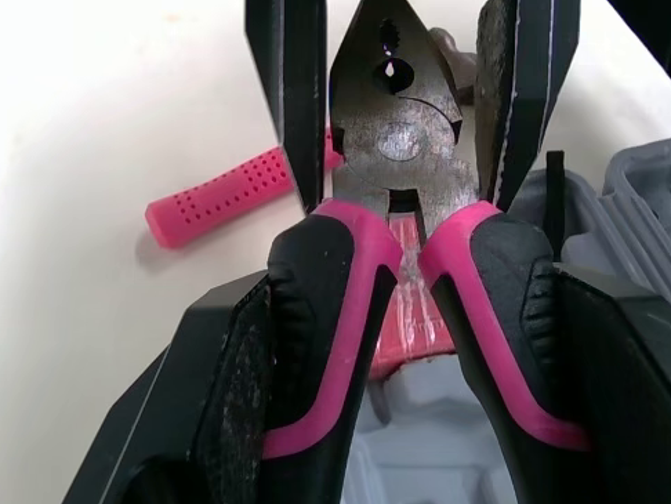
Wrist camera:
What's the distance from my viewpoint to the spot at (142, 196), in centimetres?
26.0 cm

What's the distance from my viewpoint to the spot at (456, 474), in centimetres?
17.1 cm

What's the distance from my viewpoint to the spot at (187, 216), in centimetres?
23.9 cm

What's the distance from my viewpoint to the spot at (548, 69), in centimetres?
10.2 cm

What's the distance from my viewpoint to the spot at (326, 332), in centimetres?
8.2 cm

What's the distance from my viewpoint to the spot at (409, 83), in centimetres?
11.4 cm

